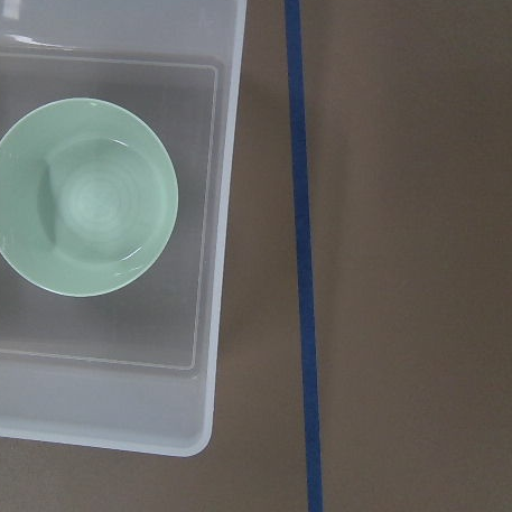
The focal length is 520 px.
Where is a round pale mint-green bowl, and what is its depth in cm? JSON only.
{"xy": [82, 195], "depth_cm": 36.2}
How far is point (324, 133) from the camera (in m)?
0.350
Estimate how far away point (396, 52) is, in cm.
34.6
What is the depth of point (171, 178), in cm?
32.3
